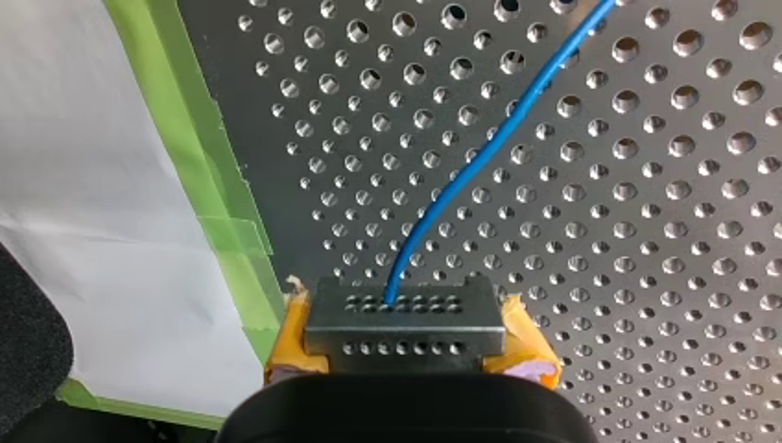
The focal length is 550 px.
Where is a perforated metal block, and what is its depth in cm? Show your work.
Position in the image: (430, 335)
Endpoints: (307, 324), (502, 324)
Span in the image = 502 − 307 = 195 px
Actual span ≈ 3.9 cm
Distance from the camera = focal length × actual span ÷ span in the image = 550 × 3.9 ÷ 195 = 11.0 cm
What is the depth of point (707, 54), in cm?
19.3
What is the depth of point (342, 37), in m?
0.23
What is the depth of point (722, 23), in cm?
18.6
